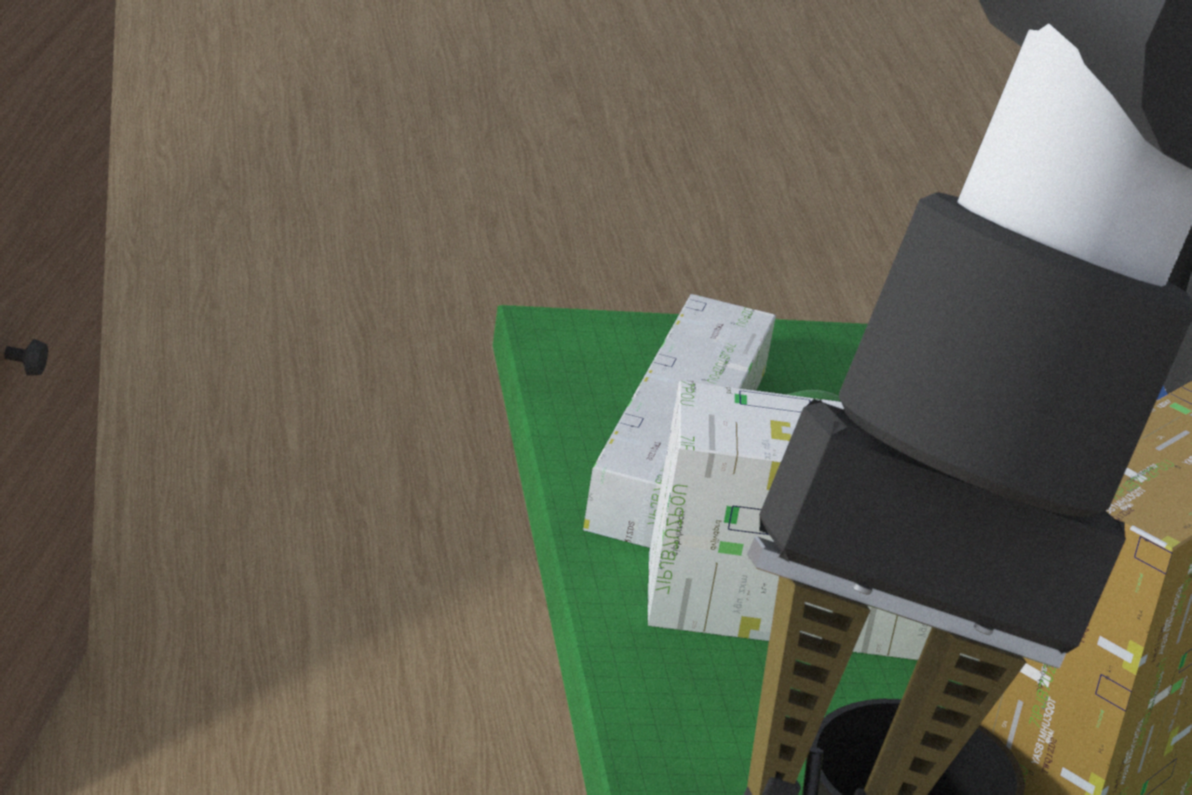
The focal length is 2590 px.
> How much distance separates the camera from the box near (644,427)?
(a) 2.77 meters
(b) 1.30 meters
b
> Compute the depth of the surface at (773,384) in camera coordinates.
(a) 2.51 meters
(b) 1.44 meters
(c) 4.40 meters
(d) 0.82 meters
b
> I'd like the distance from the camera to the surface at (230,380).
(a) 1.58 meters
(b) 2.79 meters
(c) 4.91 meters
(d) 0.90 meters
b
